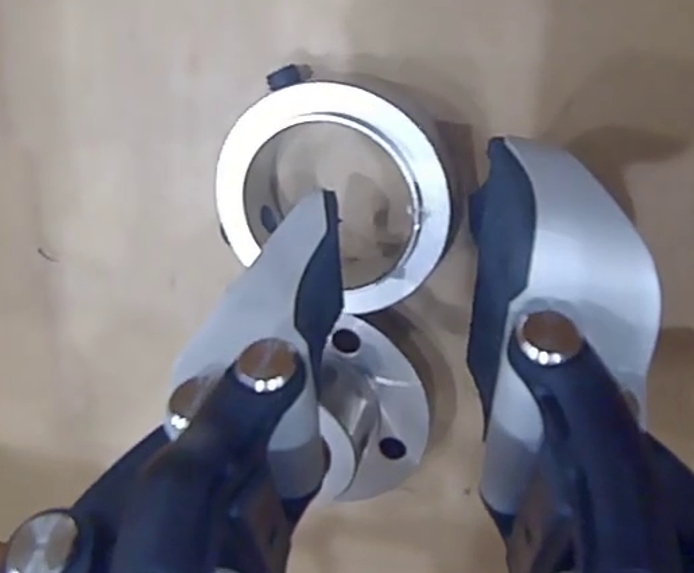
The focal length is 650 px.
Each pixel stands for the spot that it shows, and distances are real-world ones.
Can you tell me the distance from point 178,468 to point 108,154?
100 millimetres

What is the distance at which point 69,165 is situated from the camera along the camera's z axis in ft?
0.526

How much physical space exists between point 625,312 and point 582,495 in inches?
1.21

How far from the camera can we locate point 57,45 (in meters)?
0.147

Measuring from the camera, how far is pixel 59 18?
144mm

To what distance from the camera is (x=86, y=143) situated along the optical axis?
6.16 inches

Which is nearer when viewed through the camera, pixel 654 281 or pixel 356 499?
pixel 654 281

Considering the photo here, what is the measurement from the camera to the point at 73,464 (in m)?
0.204

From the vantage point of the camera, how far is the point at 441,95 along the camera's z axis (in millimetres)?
128

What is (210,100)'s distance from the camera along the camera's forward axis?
0.143 metres

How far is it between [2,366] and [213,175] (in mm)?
93

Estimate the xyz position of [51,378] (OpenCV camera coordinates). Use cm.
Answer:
(-8.3, 2.5, 19.2)

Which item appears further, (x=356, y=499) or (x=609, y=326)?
(x=356, y=499)

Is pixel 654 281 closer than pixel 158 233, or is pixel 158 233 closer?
pixel 654 281

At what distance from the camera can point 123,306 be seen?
17.4cm

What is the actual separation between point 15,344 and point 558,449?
163 millimetres

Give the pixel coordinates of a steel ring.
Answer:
(244, 165)

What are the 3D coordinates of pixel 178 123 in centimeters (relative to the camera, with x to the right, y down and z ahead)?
(-4.0, -3.7, 14.7)
